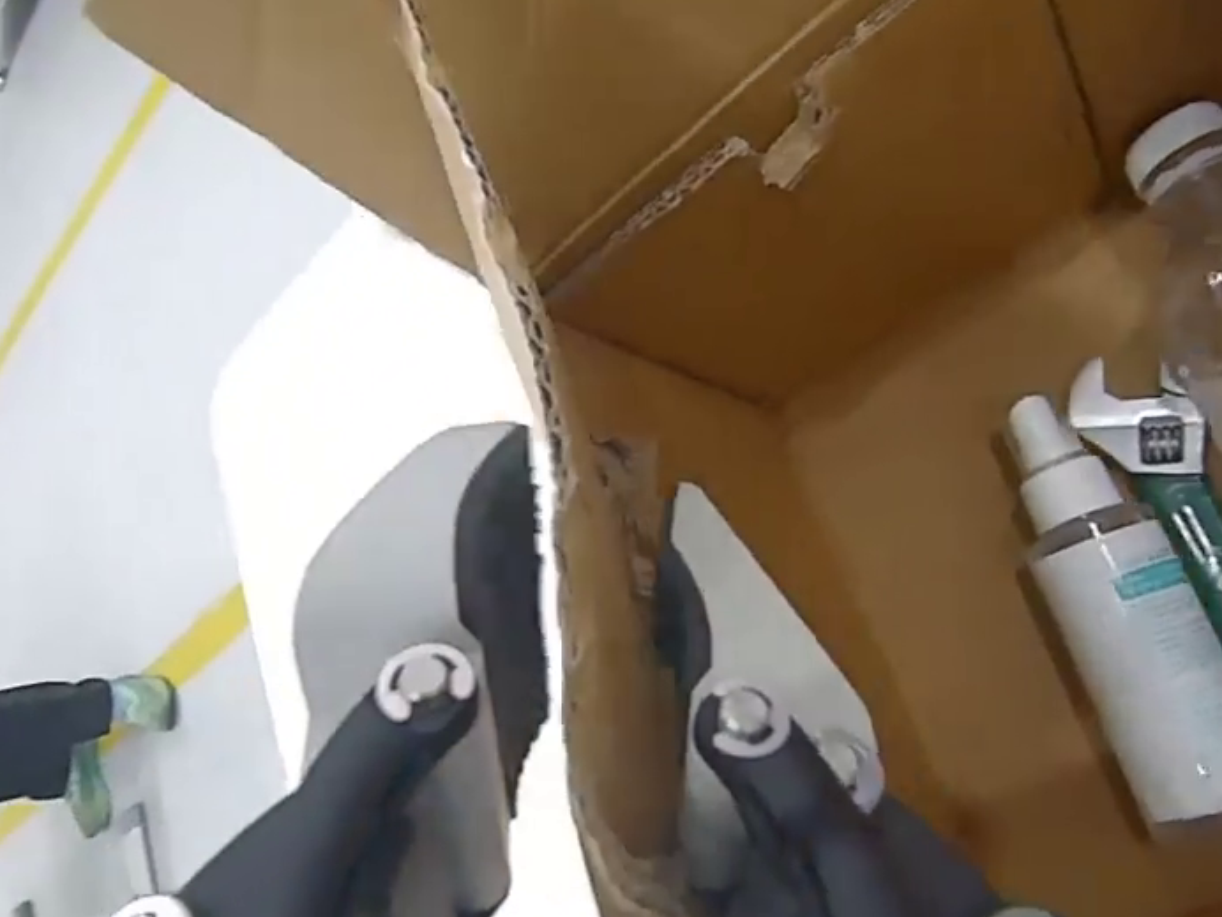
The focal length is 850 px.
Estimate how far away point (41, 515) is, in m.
2.254
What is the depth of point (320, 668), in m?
0.093
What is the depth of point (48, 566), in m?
2.198
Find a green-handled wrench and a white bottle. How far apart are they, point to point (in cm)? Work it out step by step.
Green-handled wrench: at (1155, 442), depth ~ 24.0 cm
White bottle: at (1194, 753), depth ~ 22.8 cm
Offset across the image ~ 8.7 cm
Depth offset = 24.0 - 22.8 = 1.2 cm
Total distance = sqrt(offset across the image**2 + depth offset**2) = sqrt(8.7**2 + 1.2**2) = 8.8 cm
